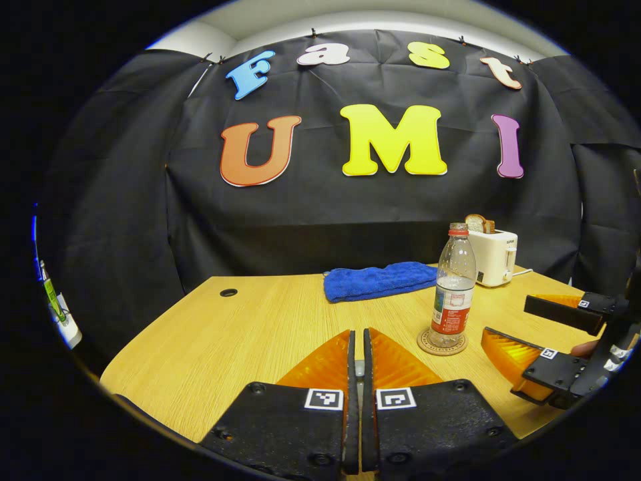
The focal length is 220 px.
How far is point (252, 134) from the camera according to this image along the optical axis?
25.68 inches

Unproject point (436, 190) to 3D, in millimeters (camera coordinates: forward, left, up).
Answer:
(573, -351, 180)

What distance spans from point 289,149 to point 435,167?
18.60 inches

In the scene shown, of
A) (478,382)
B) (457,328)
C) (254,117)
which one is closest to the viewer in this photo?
(478,382)

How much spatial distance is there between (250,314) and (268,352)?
152mm

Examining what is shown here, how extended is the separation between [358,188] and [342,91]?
419mm

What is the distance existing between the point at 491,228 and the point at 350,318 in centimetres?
46.9

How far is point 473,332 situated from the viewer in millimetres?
270

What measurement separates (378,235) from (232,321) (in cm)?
48.2

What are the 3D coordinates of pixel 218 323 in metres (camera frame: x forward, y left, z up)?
(0.390, 0.228, -0.194)

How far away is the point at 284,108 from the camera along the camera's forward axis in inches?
24.92

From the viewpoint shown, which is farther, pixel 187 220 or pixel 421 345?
pixel 187 220

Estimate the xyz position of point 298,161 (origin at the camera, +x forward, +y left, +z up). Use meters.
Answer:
(0.637, 0.079, 0.283)

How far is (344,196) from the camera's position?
2.052 ft

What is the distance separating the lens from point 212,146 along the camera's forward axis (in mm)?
666

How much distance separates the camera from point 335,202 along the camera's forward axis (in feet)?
2.068

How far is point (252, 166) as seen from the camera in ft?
2.157

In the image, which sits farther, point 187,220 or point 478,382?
point 187,220

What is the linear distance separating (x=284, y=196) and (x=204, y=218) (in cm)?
31.6

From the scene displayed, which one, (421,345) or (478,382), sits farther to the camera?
(421,345)

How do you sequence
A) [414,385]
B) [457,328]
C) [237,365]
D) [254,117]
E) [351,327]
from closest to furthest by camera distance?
[414,385] < [457,328] < [237,365] < [351,327] < [254,117]

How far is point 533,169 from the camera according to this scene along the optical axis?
46.3 cm

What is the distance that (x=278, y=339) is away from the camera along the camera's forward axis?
0.342 meters
